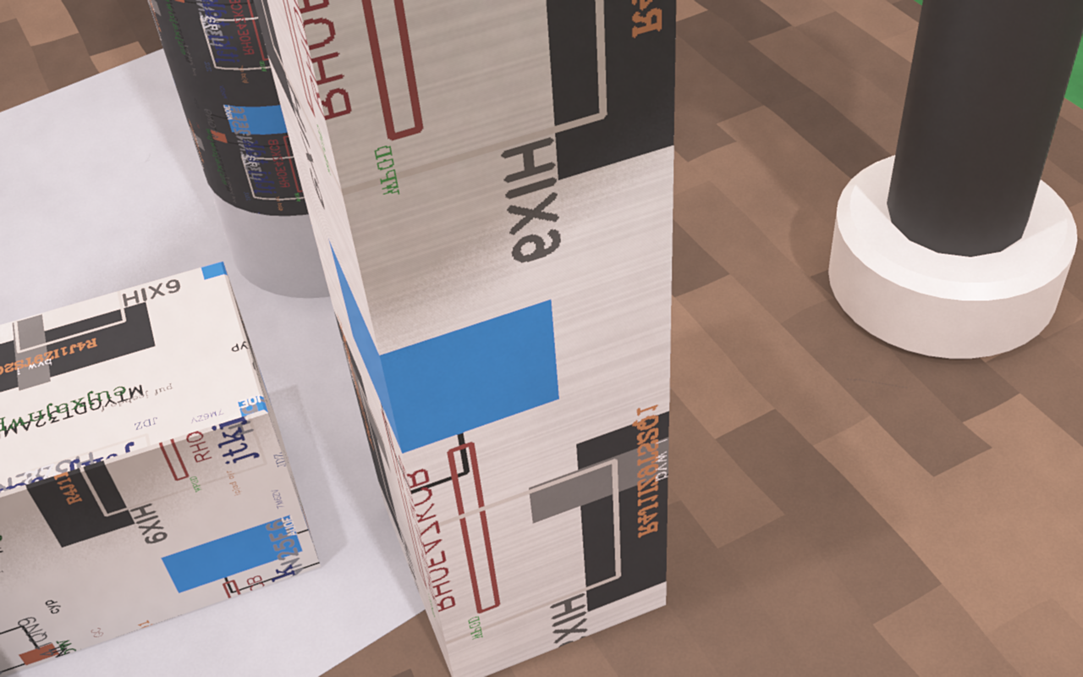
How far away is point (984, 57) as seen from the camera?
34.8 cm

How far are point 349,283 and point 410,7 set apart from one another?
0.077 meters

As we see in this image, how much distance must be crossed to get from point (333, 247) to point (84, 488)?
0.106m

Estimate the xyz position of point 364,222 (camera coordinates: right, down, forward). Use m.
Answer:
(-0.032, -0.021, 0.220)

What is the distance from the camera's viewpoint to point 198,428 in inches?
12.48

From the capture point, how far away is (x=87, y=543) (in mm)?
328

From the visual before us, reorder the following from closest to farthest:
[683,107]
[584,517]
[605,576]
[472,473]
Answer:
1. [472,473]
2. [584,517]
3. [605,576]
4. [683,107]

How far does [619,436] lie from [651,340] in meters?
0.030

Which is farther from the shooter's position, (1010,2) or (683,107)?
(683,107)

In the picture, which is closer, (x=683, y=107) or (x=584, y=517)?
(x=584, y=517)

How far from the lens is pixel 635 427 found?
292 mm

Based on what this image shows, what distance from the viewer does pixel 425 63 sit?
0.667 feet

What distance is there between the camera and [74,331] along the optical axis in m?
0.345

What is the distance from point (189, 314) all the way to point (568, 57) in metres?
0.175

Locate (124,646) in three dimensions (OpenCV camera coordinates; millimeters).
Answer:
(-122, 90, 357)

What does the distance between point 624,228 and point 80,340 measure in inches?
6.94

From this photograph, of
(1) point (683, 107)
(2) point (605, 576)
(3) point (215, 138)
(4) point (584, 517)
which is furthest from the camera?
(1) point (683, 107)

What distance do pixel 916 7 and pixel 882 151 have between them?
0.371 feet

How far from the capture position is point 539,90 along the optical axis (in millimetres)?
216

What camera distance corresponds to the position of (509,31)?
20.5 centimetres

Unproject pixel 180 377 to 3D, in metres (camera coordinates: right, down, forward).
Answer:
(-0.098, 0.011, 0.330)

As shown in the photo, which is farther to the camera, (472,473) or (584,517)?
(584,517)

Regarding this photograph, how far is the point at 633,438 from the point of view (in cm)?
29.5
